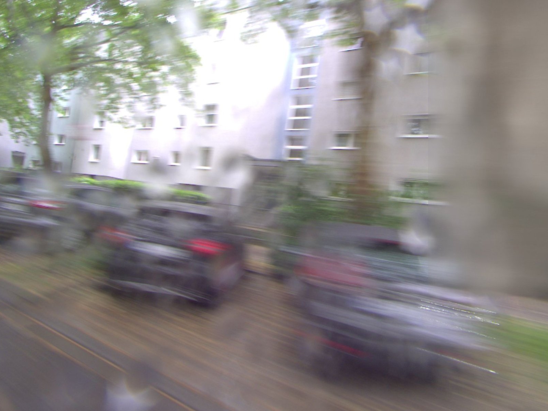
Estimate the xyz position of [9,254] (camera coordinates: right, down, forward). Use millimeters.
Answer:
(-5389, 973, 7040)

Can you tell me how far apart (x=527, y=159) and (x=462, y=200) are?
2573mm

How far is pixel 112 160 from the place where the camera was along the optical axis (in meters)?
28.1

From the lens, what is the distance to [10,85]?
1774cm

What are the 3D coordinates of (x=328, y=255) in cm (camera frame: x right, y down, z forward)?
(57, 50, 349)

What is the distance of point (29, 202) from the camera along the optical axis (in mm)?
7007

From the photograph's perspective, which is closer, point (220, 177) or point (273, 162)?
point (273, 162)

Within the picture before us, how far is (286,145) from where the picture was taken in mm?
23438

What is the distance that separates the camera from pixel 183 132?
23.5 m

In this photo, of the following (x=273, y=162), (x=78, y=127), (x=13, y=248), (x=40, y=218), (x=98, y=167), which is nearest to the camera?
(x=78, y=127)

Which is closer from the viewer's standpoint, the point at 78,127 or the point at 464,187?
the point at 78,127

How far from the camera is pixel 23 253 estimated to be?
286 inches

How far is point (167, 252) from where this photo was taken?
14.4ft

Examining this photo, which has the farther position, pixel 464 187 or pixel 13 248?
pixel 464 187

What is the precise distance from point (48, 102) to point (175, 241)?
1378cm

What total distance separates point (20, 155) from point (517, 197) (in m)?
47.3

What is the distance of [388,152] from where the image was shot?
1520cm

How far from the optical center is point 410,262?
3.07m

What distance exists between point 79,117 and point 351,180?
4.98 m

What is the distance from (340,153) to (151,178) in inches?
619

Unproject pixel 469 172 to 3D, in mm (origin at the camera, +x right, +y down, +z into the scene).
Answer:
(7841, -1266, 13375)

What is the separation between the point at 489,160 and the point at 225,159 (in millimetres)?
14212

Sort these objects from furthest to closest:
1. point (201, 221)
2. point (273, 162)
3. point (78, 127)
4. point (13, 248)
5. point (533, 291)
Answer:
point (273, 162) > point (533, 291) > point (13, 248) > point (78, 127) > point (201, 221)
